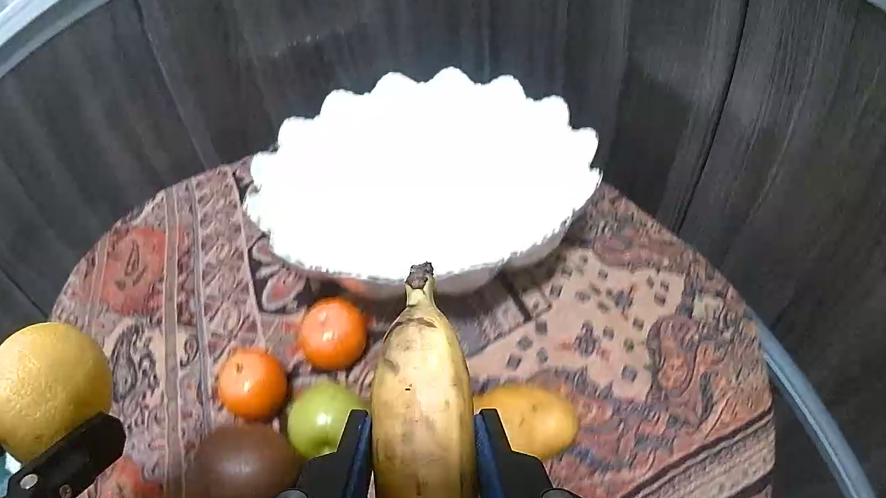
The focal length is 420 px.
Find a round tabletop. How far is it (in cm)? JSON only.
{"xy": [654, 360], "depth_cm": 25.1}
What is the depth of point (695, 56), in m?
0.247
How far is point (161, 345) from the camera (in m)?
0.301
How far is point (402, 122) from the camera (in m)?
0.404
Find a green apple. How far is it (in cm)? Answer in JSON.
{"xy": [321, 418], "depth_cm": 21.3}
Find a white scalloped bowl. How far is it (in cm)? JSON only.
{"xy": [423, 197], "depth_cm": 36.6}
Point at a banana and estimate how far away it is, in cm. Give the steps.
Pixel: (423, 441)
Edges: (373, 439), (475, 443)
Size in the image = √((475 - 373)² + (443 - 439)²) = 102 px
Physical size ≈ 2.7 cm
Depth = focal length · physical size / size in the image = 420 · 2.7 / 102 = 11.1 cm
